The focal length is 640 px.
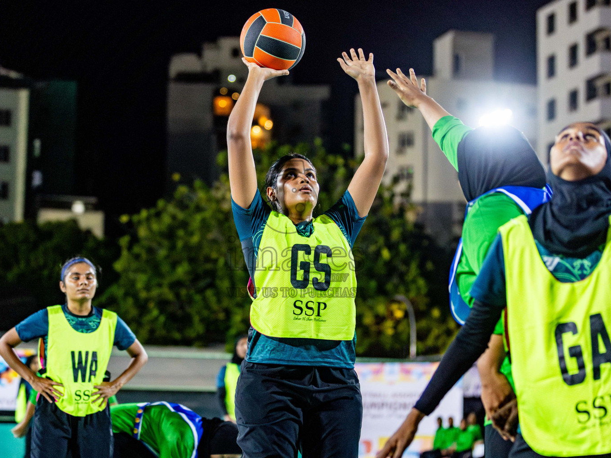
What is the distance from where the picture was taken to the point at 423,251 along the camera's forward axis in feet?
77.3

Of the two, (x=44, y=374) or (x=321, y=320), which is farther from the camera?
(x=44, y=374)

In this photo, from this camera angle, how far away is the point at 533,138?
46047 mm

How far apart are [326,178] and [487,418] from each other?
1911 centimetres

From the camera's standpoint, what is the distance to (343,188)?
2076 centimetres

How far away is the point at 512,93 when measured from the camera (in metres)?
45.2

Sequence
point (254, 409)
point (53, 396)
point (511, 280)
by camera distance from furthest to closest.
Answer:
point (53, 396), point (254, 409), point (511, 280)

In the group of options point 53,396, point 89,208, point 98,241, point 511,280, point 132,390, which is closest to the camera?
point 511,280

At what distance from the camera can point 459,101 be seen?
44.6 meters

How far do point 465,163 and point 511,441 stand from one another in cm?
106

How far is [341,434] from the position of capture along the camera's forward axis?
2667 millimetres

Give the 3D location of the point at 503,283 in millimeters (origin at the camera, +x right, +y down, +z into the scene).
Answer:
(629, 174, 2034)

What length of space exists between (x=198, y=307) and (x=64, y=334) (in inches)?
575

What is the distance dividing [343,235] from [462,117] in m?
43.7

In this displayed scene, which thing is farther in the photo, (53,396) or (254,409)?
(53,396)

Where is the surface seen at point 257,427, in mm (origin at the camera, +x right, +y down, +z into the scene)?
(-199, 817, 2614)

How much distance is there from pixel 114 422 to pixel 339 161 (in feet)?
49.8

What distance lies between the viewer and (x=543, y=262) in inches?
78.9

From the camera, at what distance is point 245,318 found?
18.2 meters

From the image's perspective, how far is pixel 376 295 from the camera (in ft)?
62.7

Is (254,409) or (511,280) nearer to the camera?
(511,280)

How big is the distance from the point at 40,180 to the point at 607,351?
5268 cm

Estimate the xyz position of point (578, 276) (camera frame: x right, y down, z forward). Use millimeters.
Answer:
(845, 148, 1987)
